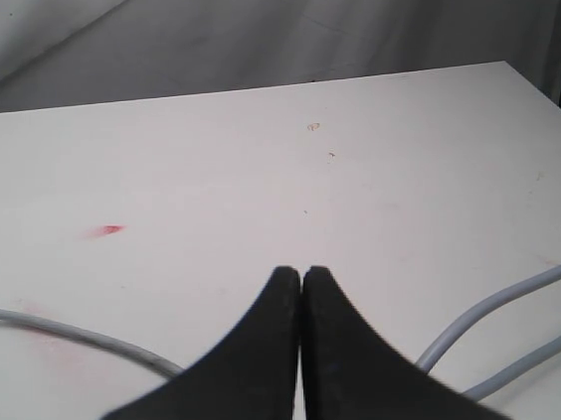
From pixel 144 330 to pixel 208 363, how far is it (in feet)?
0.966

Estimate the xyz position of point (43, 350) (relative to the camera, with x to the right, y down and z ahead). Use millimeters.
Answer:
(-160, 95, 345)

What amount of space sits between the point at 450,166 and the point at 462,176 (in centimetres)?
1.9

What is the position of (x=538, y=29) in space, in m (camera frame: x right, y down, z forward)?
(0.482, -0.338, 0.897)

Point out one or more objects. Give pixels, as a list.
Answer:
- cord [500, 298]

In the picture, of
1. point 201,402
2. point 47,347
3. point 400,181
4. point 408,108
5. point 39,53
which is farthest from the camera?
point 39,53

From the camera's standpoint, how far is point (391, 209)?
42.8 centimetres

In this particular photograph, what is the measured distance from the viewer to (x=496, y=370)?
29.7 centimetres

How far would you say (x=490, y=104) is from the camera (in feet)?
1.840

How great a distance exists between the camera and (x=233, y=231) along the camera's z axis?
0.426m

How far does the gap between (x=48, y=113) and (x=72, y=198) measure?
0.226m

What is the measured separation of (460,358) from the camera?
0.306 metres

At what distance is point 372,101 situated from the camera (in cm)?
59.7

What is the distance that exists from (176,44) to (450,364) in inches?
30.44

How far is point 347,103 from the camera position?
0.601 m

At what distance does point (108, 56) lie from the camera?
89.7cm

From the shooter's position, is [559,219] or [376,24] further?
[376,24]

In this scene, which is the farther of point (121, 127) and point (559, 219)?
point (121, 127)
